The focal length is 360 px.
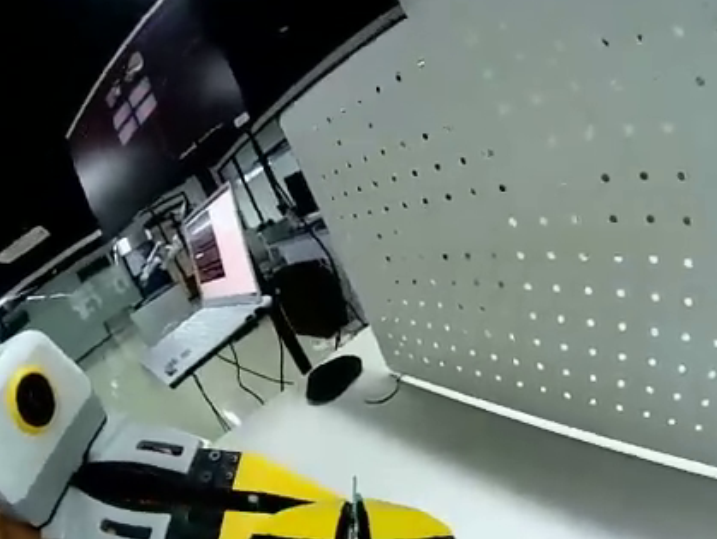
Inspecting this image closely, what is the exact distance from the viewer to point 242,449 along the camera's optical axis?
45.1 cm

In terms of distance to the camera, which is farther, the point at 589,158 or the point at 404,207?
the point at 404,207

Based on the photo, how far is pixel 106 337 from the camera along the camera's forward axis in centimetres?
434.2

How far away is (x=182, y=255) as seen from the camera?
12.992 feet

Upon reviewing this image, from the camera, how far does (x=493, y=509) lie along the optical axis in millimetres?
238

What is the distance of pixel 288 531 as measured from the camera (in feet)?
0.228

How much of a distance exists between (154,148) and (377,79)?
20.98 inches

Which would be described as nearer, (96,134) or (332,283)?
(96,134)

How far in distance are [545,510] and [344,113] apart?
38.6cm

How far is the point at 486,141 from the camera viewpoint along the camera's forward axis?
230 millimetres

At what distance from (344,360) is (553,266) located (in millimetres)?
395

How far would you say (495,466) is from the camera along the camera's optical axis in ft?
0.924

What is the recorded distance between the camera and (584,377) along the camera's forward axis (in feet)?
0.799

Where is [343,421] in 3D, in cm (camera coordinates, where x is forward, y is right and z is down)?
(43.6, -1.9, 19.5)

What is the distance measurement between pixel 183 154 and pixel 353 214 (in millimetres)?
398

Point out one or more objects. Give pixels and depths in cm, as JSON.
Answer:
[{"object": "dark wall screen", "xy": [134, 89], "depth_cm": 56.4}, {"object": "lit monitor", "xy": [223, 248], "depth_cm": 74.2}]

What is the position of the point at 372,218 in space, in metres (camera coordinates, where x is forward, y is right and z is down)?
(0.366, 0.014, -0.052)

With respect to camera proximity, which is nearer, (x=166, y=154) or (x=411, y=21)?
(x=411, y=21)
